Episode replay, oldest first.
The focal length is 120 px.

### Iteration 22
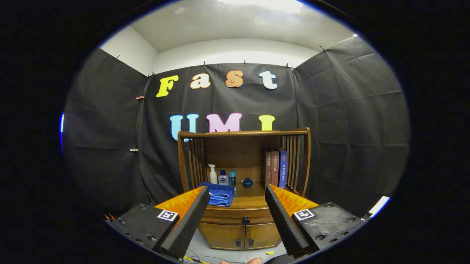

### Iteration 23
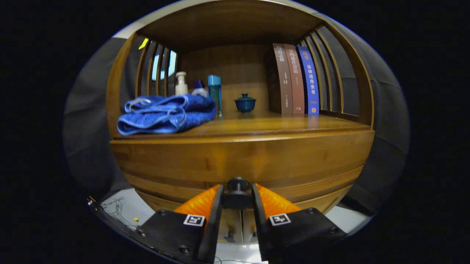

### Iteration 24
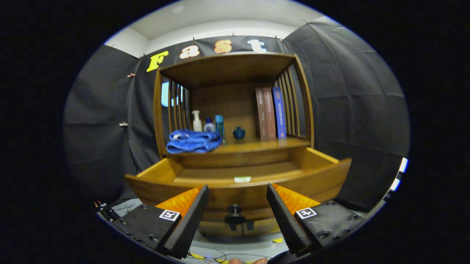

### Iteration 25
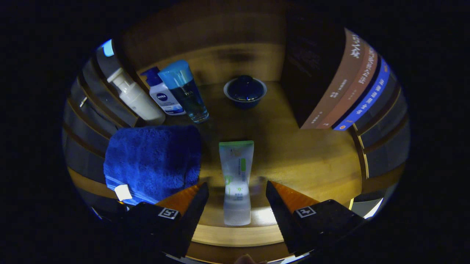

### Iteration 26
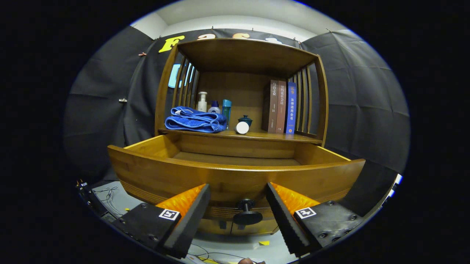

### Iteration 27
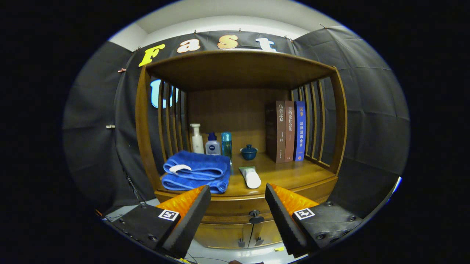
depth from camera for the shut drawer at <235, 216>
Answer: 25.6 centimetres
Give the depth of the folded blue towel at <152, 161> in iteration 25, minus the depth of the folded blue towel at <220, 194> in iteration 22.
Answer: -37.7 centimetres
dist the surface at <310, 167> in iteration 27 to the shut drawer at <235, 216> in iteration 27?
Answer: 31.4 centimetres
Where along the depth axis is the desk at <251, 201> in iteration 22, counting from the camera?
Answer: 52.6 centimetres
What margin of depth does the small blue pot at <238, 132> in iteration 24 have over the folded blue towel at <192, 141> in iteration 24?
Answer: 20.8 centimetres
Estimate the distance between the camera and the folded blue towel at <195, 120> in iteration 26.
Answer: 33.3 centimetres
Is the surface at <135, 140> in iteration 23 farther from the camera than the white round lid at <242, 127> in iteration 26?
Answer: nope
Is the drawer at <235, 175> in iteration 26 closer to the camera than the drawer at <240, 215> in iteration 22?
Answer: yep
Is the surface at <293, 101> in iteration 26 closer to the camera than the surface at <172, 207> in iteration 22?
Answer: nope
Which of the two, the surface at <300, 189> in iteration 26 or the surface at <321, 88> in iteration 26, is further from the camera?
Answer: the surface at <321, 88> in iteration 26
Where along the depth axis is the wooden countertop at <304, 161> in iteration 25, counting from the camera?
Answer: 17.5 centimetres
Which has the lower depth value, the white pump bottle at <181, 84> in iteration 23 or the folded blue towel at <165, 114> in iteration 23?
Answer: the folded blue towel
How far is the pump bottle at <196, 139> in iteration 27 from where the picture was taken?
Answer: 44.5 centimetres
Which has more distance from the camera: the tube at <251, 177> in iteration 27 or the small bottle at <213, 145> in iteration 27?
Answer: the small bottle
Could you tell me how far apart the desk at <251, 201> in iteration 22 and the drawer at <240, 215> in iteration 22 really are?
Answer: 11.2 centimetres
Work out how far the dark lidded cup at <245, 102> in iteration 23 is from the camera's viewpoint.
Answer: 35.5 centimetres
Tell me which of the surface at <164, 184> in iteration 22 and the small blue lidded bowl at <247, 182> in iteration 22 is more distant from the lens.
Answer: the surface at <164, 184> in iteration 22
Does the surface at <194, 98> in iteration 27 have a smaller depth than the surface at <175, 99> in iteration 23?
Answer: nope
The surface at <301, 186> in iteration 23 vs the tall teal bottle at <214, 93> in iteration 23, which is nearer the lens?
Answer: the surface at <301, 186> in iteration 23
